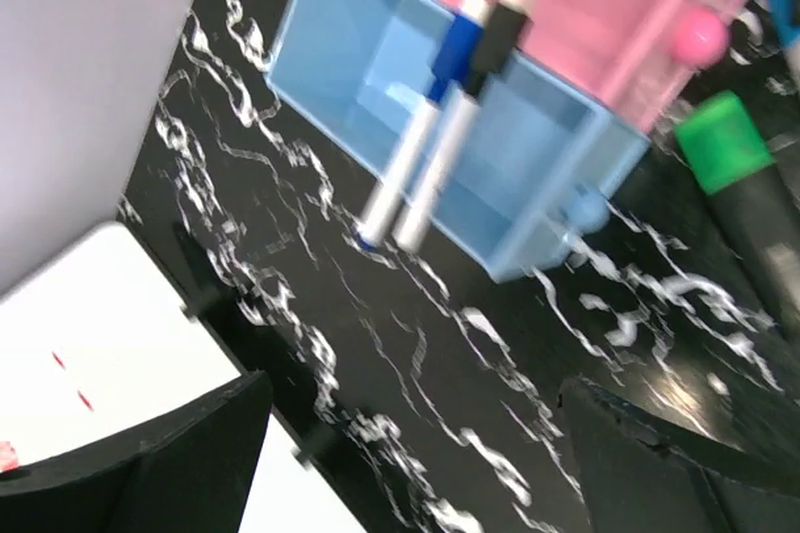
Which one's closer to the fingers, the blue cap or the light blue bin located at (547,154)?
light blue bin

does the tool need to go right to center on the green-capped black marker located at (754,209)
yes

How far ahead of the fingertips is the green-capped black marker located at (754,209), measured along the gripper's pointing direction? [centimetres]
8.9

